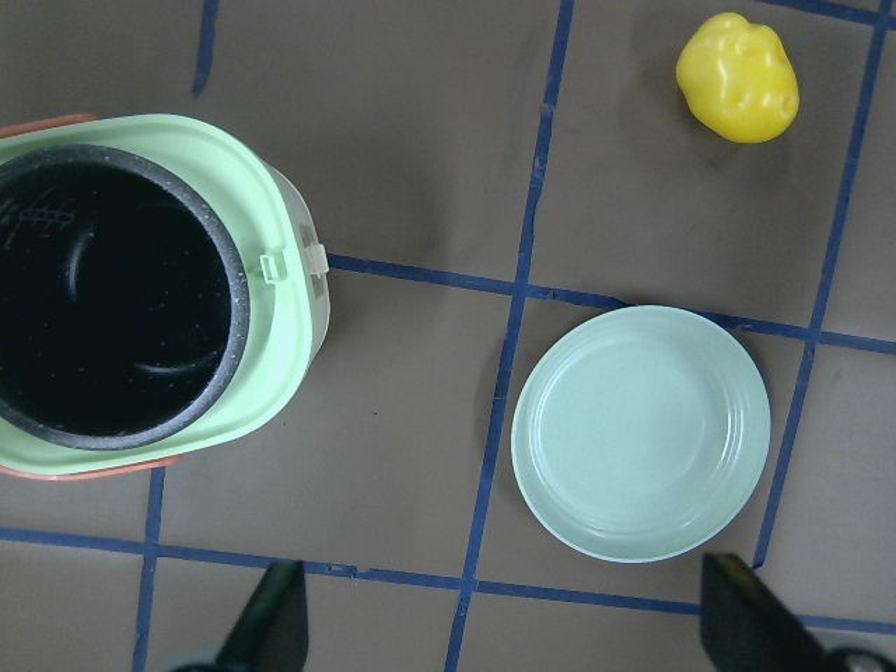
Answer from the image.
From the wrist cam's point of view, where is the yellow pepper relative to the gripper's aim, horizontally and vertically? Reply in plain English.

18.3 centimeters right and 20.8 centimeters up in the gripper's frame.

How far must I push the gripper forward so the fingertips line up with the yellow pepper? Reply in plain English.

29.8 centimeters from the fingertips.

